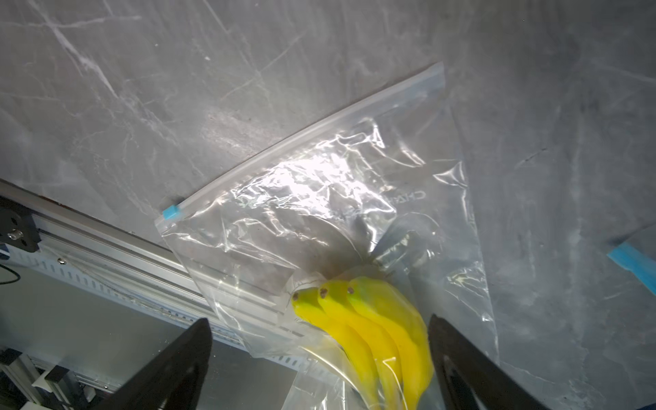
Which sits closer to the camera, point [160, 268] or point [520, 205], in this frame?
point [520, 205]
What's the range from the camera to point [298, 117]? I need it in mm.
~167 mm
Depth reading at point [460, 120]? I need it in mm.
~152 mm
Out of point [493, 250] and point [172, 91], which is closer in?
point [172, 91]
